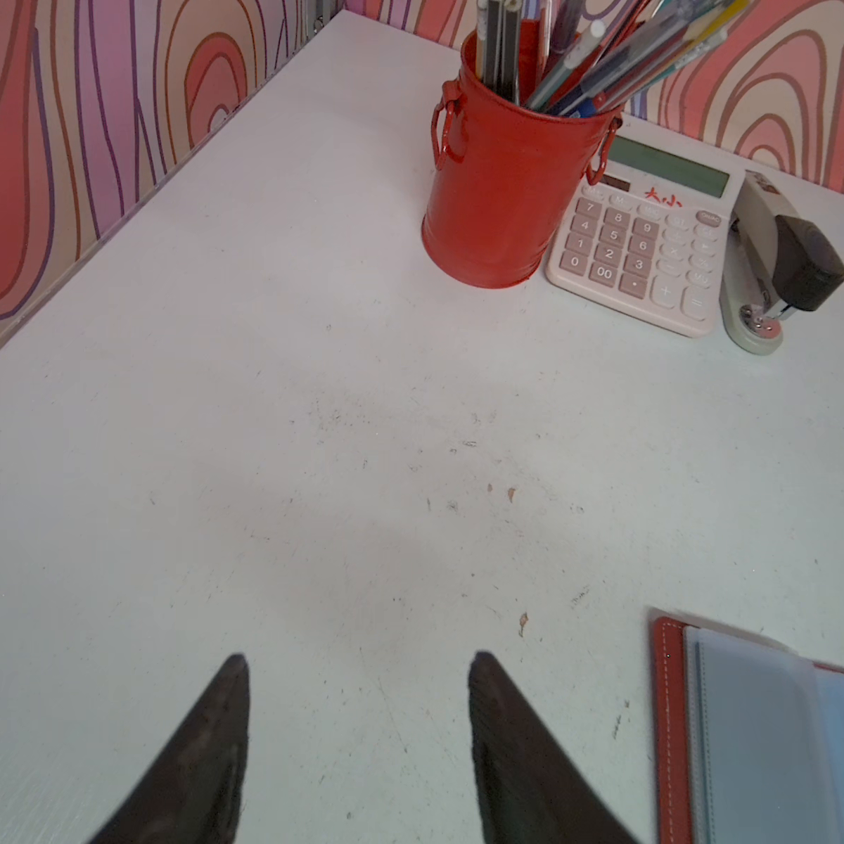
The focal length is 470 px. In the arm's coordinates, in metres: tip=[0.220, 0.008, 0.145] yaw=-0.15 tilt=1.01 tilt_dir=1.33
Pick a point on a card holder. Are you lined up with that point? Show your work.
Card holder: pixel (821, 745)
Where the gripper would land if it went straight down: (316, 699)
Offset right in the picture ~ 0.230 m
Offset up in the picture ~ -0.018 m
Picture right, in the arm's axes = (cos(yaw), sin(yaw)) = (cos(-0.15), sin(-0.15)) = (0.989, -0.149)
Picture up, in the arm's axes = (-sin(yaw), cos(yaw)) = (0.149, 0.989)
Move = offset right * picture right + offset up * picture up = 0.230 * (0.989, -0.149) + (-0.018) * (0.149, 0.989) = (0.225, -0.052) m
Target = tip + move = (0.220, 0.008) + (0.225, -0.052) = (0.445, -0.044) m
Length of the move = sqrt(0.225**2 + (-0.052)**2) = 0.231 m
Lined up (within 0.02 m)? 0.231 >= 0.02, so no
